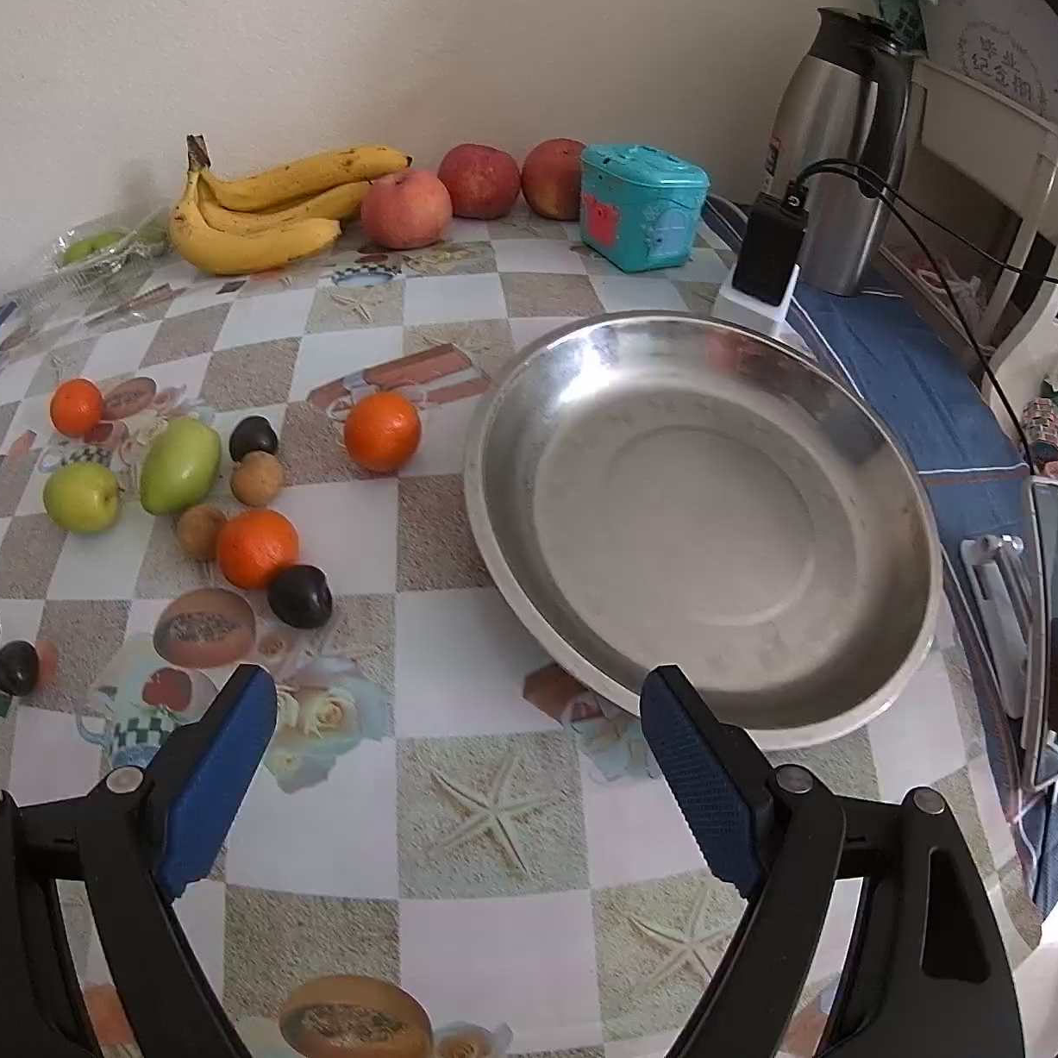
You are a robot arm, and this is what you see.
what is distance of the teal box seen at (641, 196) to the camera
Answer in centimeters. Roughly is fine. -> 29
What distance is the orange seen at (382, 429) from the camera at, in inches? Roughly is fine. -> 9
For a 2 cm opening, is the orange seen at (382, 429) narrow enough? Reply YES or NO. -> NO
